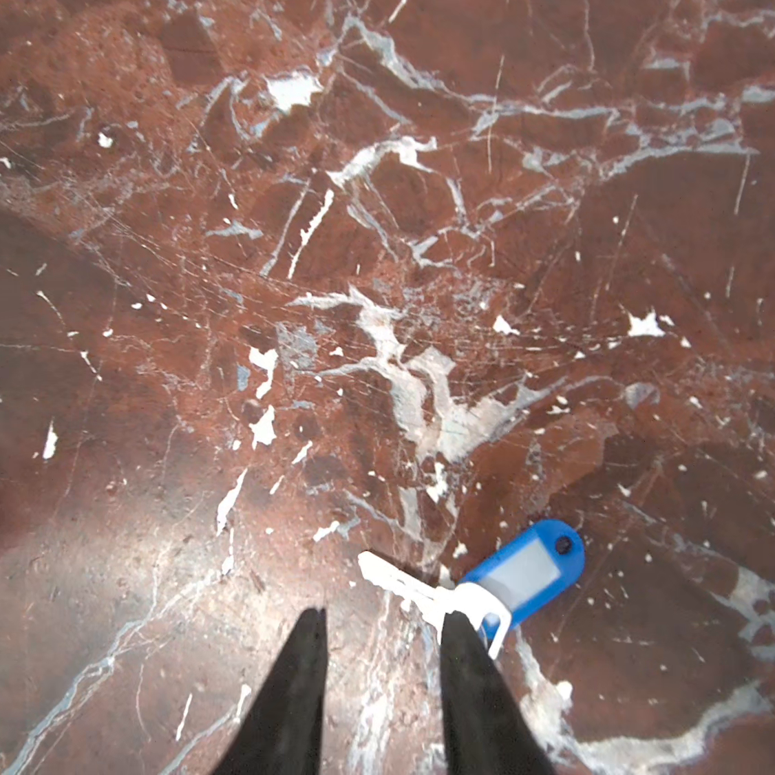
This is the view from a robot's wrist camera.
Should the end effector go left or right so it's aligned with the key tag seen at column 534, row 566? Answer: right
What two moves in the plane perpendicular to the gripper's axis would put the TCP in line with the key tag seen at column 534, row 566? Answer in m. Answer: right 0.052 / down 0.041
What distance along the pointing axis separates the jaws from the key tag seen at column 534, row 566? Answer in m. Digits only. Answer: 0.052
